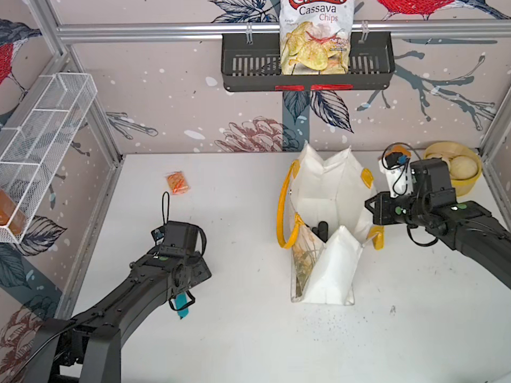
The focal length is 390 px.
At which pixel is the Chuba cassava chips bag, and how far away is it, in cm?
(315, 2), 86.6 cm
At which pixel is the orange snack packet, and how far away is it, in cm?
(178, 183), 113.4 cm
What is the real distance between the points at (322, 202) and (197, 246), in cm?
43.8
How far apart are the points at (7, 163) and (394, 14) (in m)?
0.918
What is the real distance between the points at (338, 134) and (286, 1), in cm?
47.5
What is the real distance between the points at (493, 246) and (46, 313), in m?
0.960
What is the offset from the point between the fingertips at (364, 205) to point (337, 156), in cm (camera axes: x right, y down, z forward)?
-5.8, -11.3, 2.8
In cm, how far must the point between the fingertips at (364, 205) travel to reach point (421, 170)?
21.5
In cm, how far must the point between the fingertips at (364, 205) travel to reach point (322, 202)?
22.2
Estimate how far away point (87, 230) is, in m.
1.110
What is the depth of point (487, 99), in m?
1.158
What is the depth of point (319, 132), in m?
1.238
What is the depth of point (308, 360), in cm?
84.4
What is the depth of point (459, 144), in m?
1.206
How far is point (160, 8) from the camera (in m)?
0.930
